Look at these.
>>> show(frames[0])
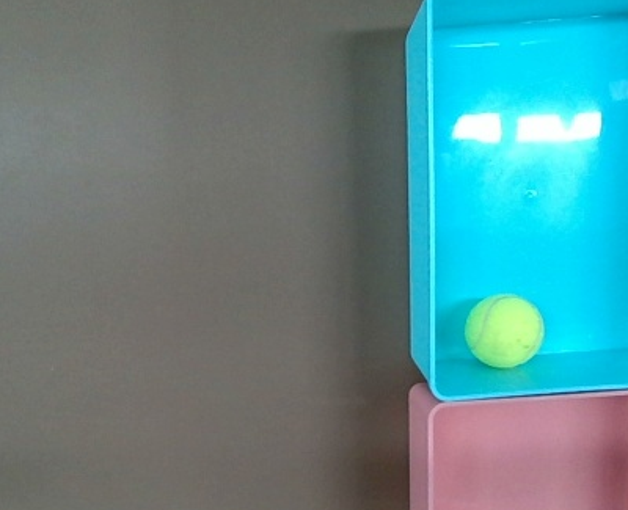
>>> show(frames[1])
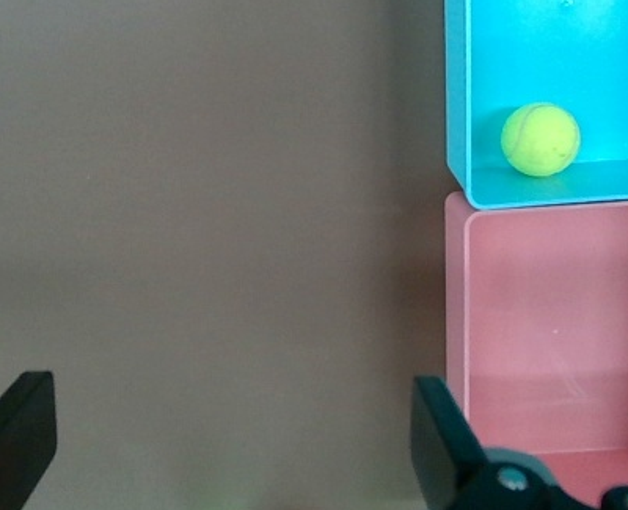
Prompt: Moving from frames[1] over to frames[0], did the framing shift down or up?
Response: up

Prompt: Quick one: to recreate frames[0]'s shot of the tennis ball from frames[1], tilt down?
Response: no

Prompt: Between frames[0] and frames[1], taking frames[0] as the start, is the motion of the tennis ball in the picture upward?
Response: yes

